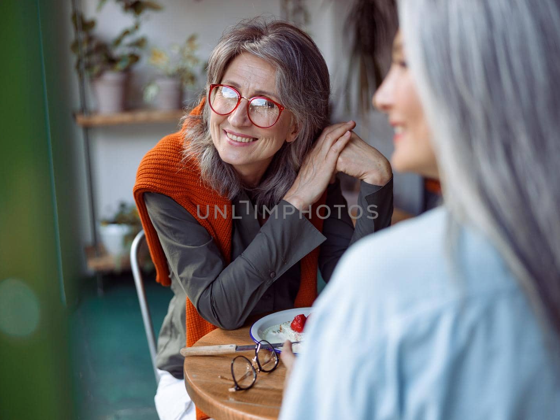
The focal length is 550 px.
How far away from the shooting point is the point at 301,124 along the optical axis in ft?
5.03

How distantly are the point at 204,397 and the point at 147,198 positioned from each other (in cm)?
60

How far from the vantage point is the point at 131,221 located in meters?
3.70

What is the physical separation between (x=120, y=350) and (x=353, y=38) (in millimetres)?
2466

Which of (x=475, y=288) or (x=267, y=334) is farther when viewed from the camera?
(x=267, y=334)

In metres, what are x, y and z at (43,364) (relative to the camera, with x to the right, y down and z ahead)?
(-0.31, 0.21, 0.73)

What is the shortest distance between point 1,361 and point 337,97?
330 centimetres

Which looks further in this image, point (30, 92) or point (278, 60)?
point (278, 60)

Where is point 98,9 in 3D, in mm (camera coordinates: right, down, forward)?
(-1091, -1207, 3298)

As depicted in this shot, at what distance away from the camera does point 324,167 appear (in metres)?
1.49

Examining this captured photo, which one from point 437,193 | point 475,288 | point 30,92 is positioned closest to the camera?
point 475,288

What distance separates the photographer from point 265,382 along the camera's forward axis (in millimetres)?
1037

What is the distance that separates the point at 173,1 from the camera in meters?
3.82

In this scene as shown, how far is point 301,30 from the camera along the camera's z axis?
149 centimetres

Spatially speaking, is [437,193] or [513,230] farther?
[437,193]

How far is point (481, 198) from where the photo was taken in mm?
578

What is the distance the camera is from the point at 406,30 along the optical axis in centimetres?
62

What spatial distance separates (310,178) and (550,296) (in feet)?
3.08

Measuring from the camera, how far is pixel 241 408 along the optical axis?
94cm

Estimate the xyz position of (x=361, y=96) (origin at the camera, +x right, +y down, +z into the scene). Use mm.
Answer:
(553, -775, 3709)

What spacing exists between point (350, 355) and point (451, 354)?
0.34 feet

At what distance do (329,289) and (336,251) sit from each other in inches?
42.6

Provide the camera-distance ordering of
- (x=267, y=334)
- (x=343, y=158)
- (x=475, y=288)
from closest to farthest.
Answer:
(x=475, y=288) < (x=267, y=334) < (x=343, y=158)
